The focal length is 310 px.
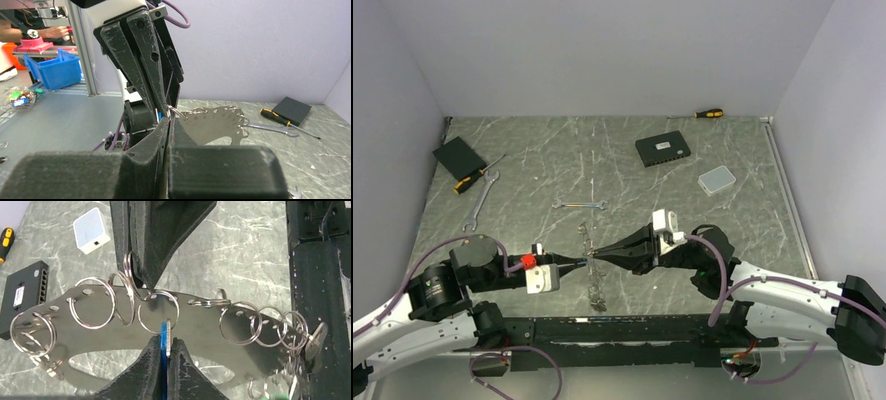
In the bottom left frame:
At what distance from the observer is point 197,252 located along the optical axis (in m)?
0.540

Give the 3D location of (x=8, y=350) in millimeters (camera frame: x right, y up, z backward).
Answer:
(-336, -102, -618)

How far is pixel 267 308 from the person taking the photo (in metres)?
0.431

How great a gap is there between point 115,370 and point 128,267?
388mm

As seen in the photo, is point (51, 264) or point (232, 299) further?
point (51, 264)

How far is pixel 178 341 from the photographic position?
0.136m

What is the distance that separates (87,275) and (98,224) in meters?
0.122

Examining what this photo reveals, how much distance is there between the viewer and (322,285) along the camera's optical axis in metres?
0.415

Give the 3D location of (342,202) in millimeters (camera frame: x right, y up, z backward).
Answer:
(254, 148, -457)

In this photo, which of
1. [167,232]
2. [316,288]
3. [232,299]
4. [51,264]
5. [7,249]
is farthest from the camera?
[7,249]

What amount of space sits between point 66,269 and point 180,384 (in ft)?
2.083

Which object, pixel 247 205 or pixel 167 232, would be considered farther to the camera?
pixel 247 205

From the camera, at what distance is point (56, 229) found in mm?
766

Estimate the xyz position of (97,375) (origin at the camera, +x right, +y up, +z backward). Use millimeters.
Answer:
(-126, -123, -498)

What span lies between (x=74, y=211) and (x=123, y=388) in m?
0.766

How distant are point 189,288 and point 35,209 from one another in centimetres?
59.3

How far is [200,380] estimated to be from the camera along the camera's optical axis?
91 millimetres

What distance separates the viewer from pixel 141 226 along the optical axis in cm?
13.1

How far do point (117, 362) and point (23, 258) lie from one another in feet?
1.444

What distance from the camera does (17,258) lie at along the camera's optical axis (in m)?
0.775

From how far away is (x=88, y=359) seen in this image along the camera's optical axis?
1.716 feet

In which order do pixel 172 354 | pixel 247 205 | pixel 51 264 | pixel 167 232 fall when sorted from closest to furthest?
1. pixel 172 354
2. pixel 167 232
3. pixel 247 205
4. pixel 51 264
